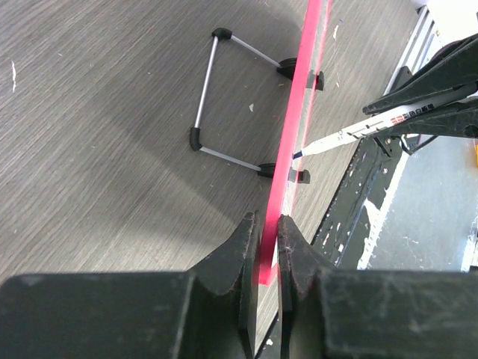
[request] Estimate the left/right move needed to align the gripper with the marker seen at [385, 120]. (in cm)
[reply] right: 7.6 cm
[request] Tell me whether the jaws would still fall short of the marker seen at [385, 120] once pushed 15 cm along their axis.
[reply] nope
